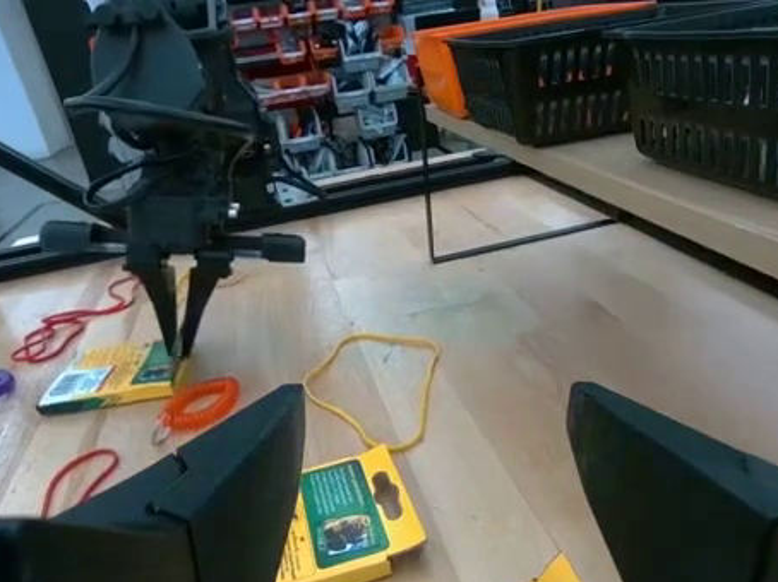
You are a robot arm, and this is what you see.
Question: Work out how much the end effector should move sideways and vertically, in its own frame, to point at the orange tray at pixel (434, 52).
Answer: right: 0.025 m and up: 0.090 m

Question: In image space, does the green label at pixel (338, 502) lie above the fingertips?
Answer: no

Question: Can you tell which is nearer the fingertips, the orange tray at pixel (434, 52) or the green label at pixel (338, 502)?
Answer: green label

